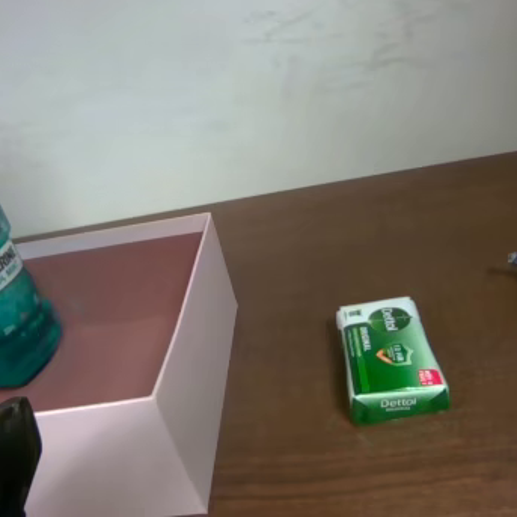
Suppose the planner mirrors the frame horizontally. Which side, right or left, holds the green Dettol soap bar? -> Left
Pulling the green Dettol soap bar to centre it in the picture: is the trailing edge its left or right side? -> Right
